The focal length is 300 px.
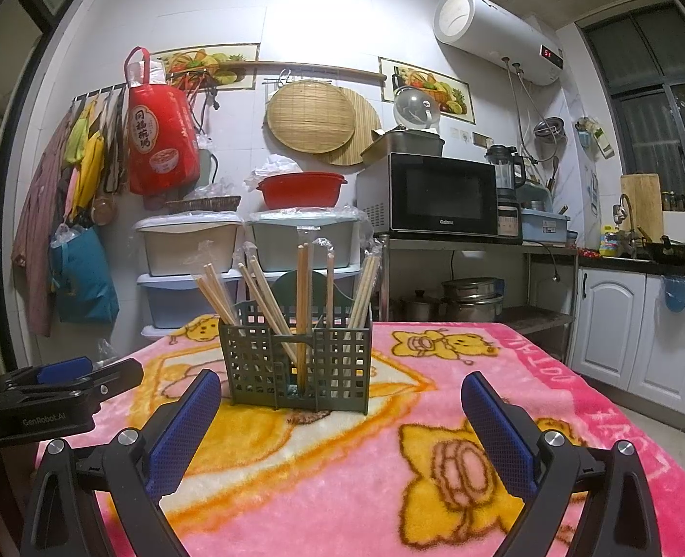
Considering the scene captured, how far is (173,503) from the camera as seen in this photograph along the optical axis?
0.156 m

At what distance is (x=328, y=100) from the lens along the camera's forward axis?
1.148m

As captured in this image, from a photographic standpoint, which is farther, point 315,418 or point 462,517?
point 315,418

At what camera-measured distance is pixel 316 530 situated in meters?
0.152

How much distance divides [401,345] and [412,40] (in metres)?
1.690

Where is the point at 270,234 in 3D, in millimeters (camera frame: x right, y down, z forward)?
(-206, -127, 835)

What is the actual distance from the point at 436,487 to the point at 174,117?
114.8cm

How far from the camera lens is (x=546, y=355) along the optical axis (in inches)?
17.29

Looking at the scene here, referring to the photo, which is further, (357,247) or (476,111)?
(476,111)

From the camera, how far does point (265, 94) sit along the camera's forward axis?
1.097 meters

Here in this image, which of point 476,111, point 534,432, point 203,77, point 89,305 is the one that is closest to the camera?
point 534,432

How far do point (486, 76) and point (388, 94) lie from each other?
32.01 inches

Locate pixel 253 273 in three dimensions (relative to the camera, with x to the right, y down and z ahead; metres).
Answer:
(-0.095, -0.006, 0.311)

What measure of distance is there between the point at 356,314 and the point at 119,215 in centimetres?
114.0

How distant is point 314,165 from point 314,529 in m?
1.217

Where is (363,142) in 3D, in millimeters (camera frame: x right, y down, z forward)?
(94, -597, 1214)

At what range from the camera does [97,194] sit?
34.98 inches

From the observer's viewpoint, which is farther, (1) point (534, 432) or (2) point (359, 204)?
(2) point (359, 204)

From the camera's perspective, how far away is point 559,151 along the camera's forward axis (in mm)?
1463

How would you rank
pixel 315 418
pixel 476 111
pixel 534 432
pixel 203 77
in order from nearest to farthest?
pixel 534 432 → pixel 315 418 → pixel 203 77 → pixel 476 111

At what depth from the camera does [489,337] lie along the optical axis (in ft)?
1.912

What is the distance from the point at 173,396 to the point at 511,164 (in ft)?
4.558

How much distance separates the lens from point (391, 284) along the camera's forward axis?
1.318 meters
